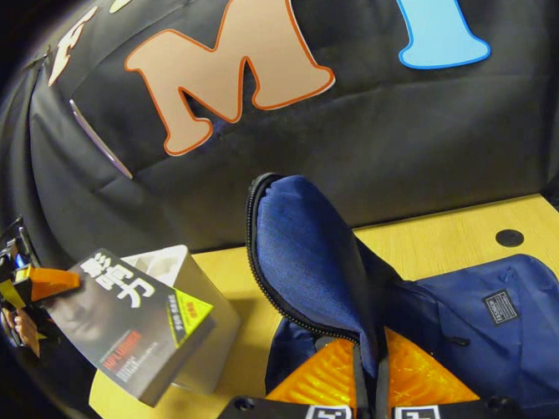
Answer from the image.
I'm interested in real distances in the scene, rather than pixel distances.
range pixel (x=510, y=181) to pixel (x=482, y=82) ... 23.8 centimeters
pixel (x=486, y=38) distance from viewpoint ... 23.9 centimeters
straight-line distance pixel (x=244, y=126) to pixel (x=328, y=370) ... 43.7 centimeters
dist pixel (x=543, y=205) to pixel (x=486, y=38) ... 39.4 centimeters
